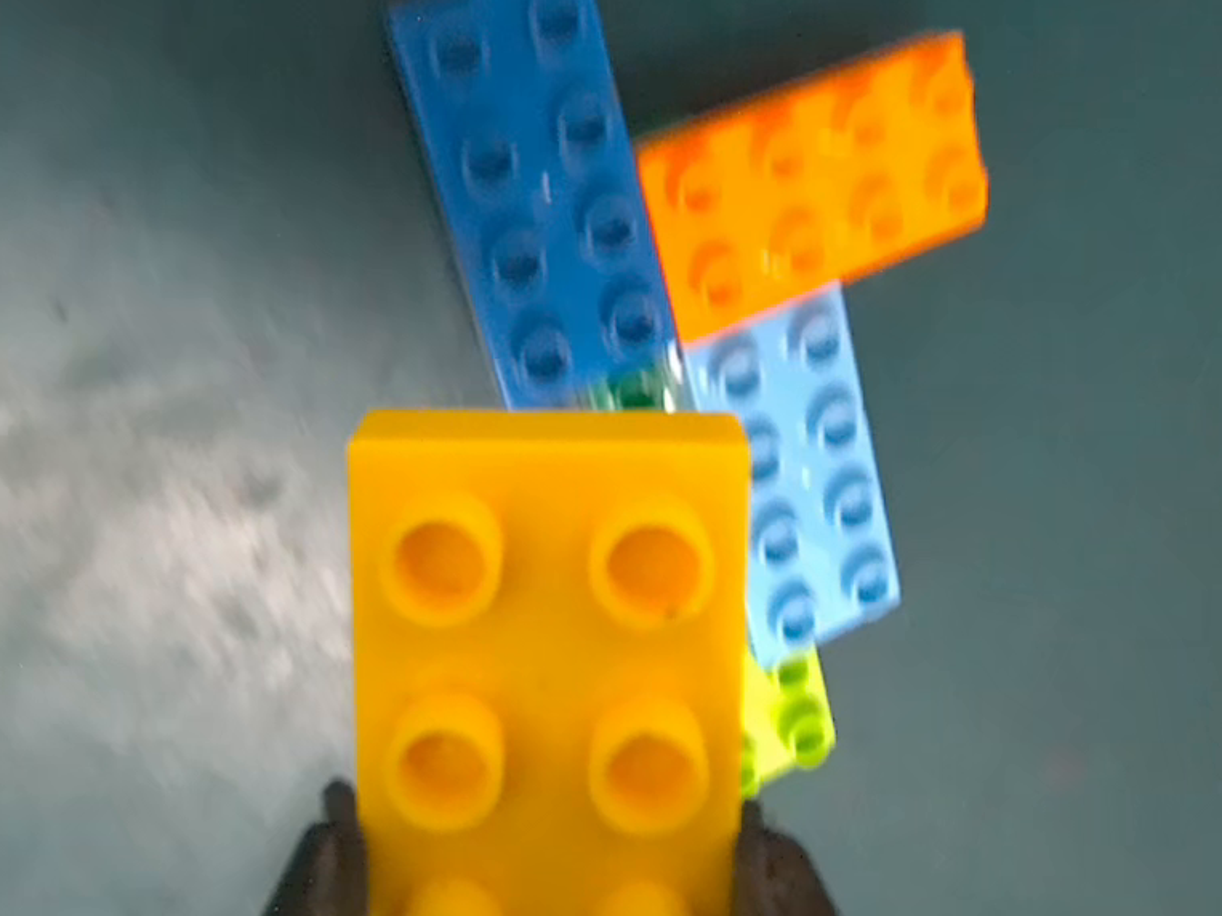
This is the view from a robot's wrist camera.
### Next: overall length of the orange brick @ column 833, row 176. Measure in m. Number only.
0.061

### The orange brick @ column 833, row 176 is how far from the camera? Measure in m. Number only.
0.185

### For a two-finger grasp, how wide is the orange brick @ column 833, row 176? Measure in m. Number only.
0.035

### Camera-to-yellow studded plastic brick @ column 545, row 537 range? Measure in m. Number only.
0.085

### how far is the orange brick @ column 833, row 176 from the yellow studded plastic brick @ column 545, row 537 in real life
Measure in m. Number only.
0.117

